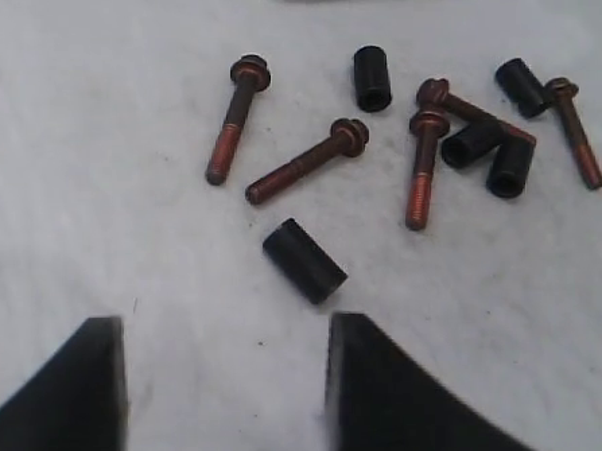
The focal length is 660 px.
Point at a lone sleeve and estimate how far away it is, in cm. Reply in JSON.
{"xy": [305, 259], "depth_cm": 26.2}
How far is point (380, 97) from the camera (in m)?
0.345
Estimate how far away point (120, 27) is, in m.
0.318
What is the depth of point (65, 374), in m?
0.094
